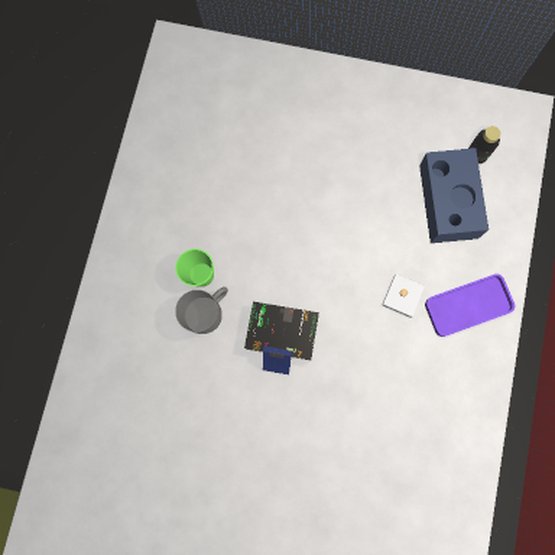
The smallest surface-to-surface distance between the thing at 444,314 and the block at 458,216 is 8.2 centimetres.
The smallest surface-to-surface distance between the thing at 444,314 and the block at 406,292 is 1.6 centimetres.
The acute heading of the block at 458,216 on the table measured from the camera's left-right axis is 85°.
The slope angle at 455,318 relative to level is 1°.
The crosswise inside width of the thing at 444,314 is 7.4 centimetres.
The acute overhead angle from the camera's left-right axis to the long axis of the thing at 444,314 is 19°.
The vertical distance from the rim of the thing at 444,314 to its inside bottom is 1.6 centimetres.
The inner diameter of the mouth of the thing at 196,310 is 7.9 centimetres.
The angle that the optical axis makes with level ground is 79°.
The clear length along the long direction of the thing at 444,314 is 15.7 centimetres.
